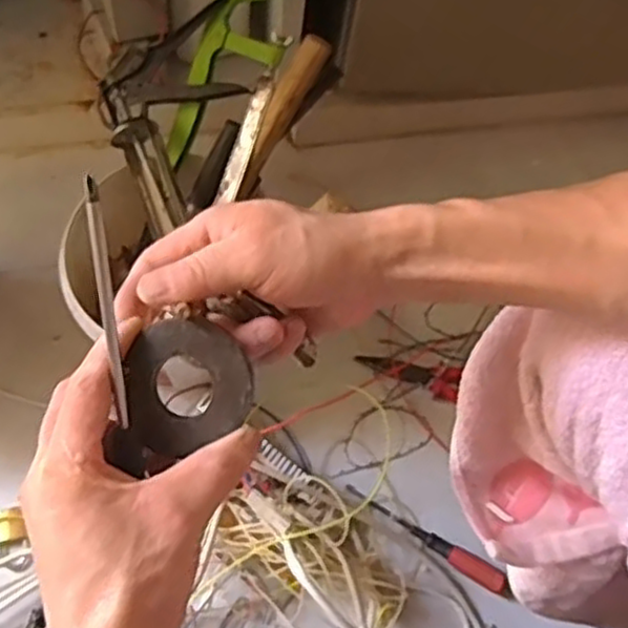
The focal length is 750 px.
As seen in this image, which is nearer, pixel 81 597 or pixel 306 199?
pixel 81 597

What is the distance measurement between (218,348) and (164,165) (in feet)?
1.430

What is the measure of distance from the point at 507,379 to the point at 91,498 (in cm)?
27.9

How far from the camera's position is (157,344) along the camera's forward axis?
37.3 centimetres

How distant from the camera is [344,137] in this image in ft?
3.248

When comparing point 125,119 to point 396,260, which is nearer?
point 396,260

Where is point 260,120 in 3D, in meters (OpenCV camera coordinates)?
(-0.052, -0.192, 0.728)

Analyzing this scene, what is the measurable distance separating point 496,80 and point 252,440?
68.8 centimetres

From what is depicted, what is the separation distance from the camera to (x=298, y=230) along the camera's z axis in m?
0.377

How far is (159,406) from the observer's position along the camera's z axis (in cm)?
37.5

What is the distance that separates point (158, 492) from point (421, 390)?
0.574 metres

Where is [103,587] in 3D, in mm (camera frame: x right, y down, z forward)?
(-87, 112, 315)

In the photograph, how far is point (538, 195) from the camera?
0.390m

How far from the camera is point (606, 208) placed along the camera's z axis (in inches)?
14.96

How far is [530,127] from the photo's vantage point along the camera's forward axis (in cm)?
100.7

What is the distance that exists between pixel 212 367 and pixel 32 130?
685 mm

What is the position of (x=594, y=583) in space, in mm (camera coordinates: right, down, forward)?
(179, 172, 534)

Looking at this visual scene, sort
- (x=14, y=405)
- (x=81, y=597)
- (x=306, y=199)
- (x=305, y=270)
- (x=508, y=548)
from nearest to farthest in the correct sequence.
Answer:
(x=81, y=597) → (x=305, y=270) → (x=508, y=548) → (x=14, y=405) → (x=306, y=199)

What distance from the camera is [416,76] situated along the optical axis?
3.002ft

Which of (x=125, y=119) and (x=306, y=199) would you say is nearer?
(x=125, y=119)

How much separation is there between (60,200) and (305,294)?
599mm

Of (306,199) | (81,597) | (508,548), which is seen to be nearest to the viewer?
(81,597)

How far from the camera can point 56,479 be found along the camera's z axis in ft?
1.070
